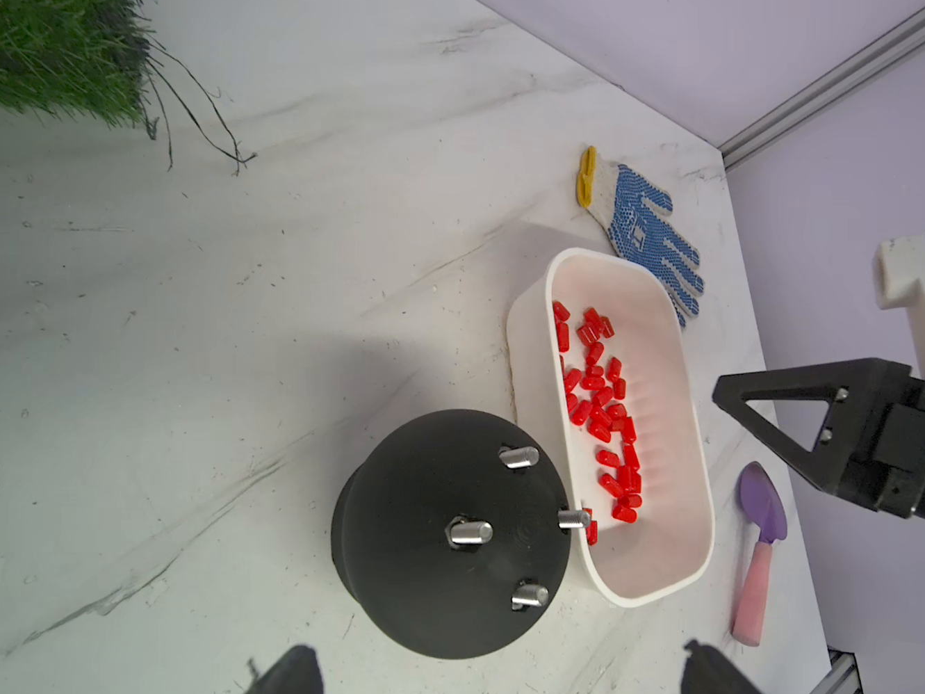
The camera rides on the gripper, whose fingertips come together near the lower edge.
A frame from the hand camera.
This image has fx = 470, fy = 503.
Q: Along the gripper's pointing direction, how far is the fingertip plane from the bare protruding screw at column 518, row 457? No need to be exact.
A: 12 cm
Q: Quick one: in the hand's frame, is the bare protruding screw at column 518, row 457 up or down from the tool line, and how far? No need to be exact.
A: down by 3 cm
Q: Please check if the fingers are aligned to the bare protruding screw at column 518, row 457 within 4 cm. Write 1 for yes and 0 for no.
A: 1
